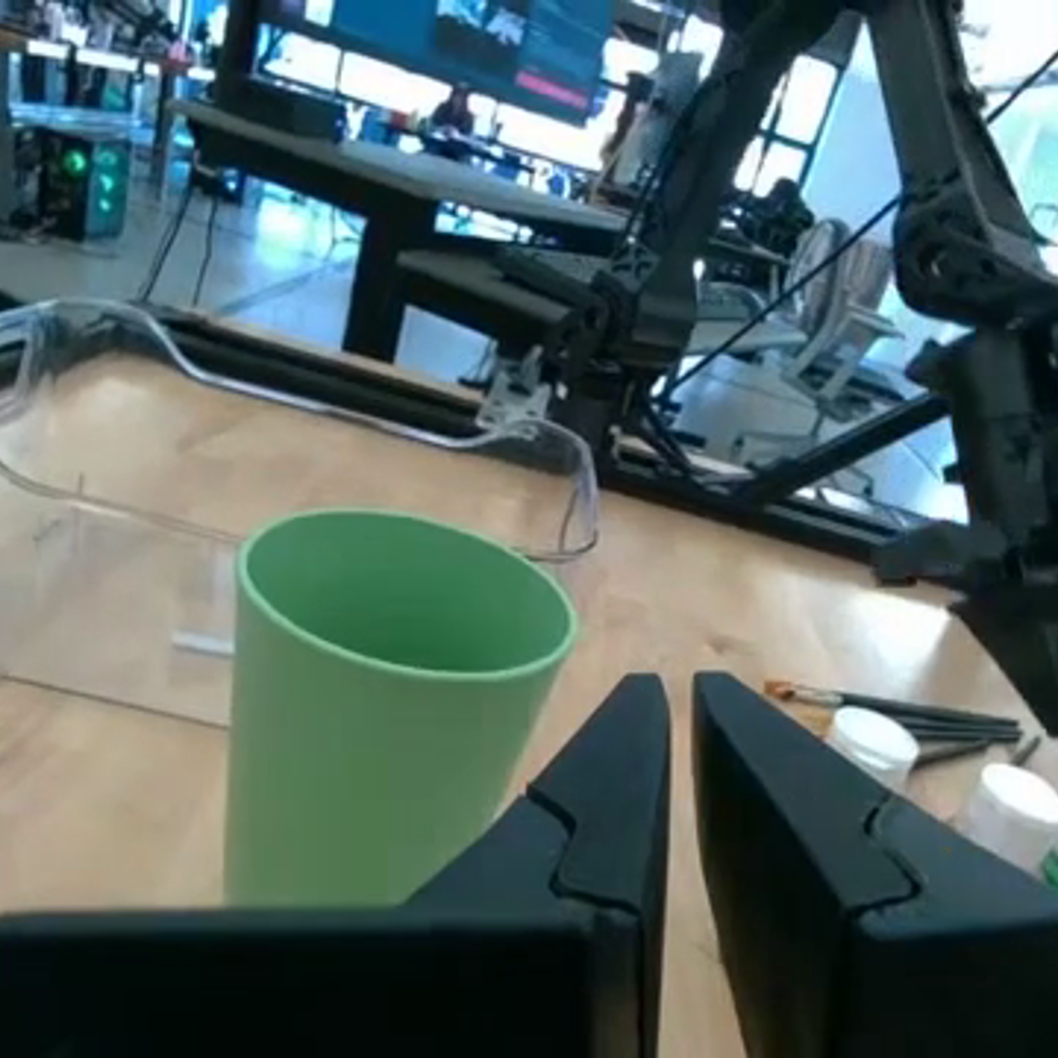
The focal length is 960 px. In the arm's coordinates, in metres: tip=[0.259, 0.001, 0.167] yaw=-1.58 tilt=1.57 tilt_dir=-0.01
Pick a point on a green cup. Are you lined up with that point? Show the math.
Green cup: at (404, 621)
Going straight down, the gripper lands: below the picture
Error right in the picture ≈ -0.044 m
Error up in the picture ≈ 0.154 m
Picture right, in the arm's axes = (cos(yaw), sin(yaw)) = (cos(-1.58), sin(-1.58)) = (-0.009, -1.000)
Picture up, in the arm's axes = (-sin(yaw), cos(yaw)) = (1.000, -0.009)
Move = error right × picture right + error up × picture up = -0.044 × (-0.009, -1.000) + 0.154 × (1.000, -0.009) = (0.154, 0.043) m
Target = tip + move = (0.259, 0.001) + (0.154, 0.043) = (0.413, 0.044) m
Length of the move = √(0.154² + 0.043²) = 0.160 m
Lined up (within 0.02 m)? 0.160 ≥ 0.02, so no
